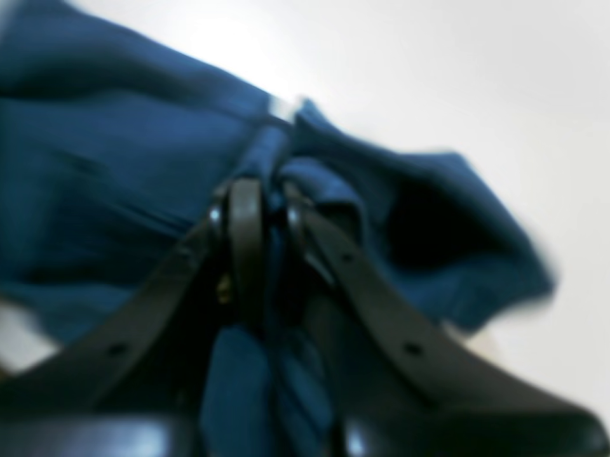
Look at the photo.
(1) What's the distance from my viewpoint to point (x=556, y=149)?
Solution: ~0.251 m
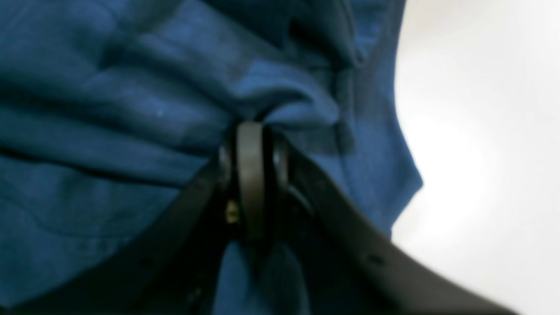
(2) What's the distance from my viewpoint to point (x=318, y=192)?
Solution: ~0.080 m
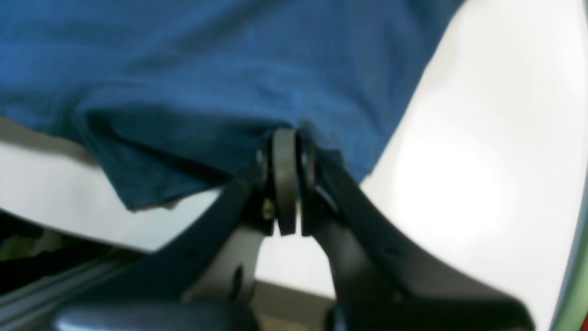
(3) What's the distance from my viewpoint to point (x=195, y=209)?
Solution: ~0.192 m
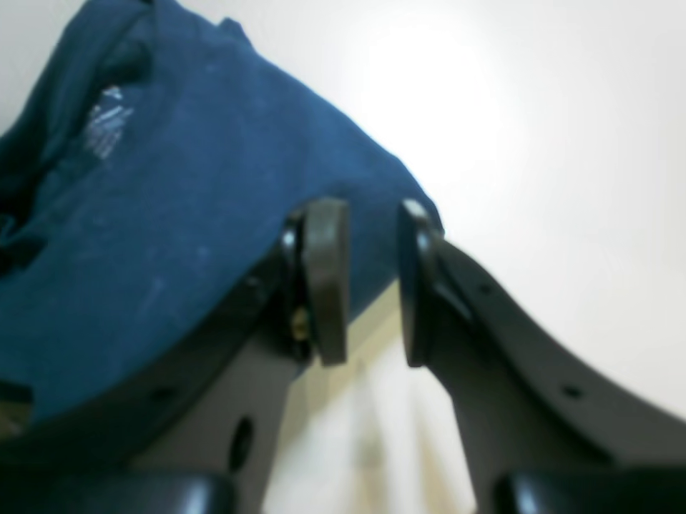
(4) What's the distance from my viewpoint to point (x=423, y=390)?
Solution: ~0.178 m
